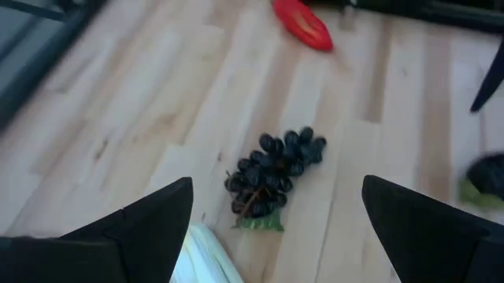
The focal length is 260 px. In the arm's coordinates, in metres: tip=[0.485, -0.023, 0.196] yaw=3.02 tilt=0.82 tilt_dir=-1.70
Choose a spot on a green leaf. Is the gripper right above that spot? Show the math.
Green leaf: at (266, 223)
Where the gripper would land: (263, 240)
Offset right in the image ~ 0.002 m
Offset up in the image ~ 0.011 m
Image right, in the arm's axes = (cos(yaw), sin(yaw)) = (cos(3.02), sin(3.02)) = (-0.993, 0.121)
Image up, in the arm's axes = (-sin(yaw), cos(yaw)) = (-0.121, -0.993)
Move = offset right * image right + offset up * image up = 0.002 * (-0.993, 0.121) + 0.011 * (-0.121, -0.993) = (-0.003, -0.011) m
New position = tip + move = (0.485, -0.023) + (-0.003, -0.011) = (0.482, -0.034) m
Distance to move = sqrt((-0.003)**2 + (-0.011)**2) = 0.011 m
Lined up (within 0.02 m)? 0.011 < 0.02, so yes
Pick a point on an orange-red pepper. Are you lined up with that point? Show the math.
Orange-red pepper: at (303, 23)
Where the gripper would land: (263, 240)
Offset right in the image ~ 0.065 m
Offset up in the image ~ 0.306 m
Image right, in the arm's axes = (cos(yaw), sin(yaw)) = (cos(3.02), sin(3.02)) = (-0.993, 0.121)
Image up, in the arm's axes = (-sin(yaw), cos(yaw)) = (-0.121, -0.993)
Move = offset right * image right + offset up * image up = 0.065 * (-0.993, 0.121) + 0.306 * (-0.121, -0.993) = (-0.102, -0.296) m
New position = tip + move = (0.485, -0.023) + (-0.102, -0.296) = (0.383, -0.319) m
Distance to move = sqrt((-0.102)**2 + (-0.296)**2) = 0.313 m
Lined up (within 0.02 m)? 0.313 >= 0.02, so no
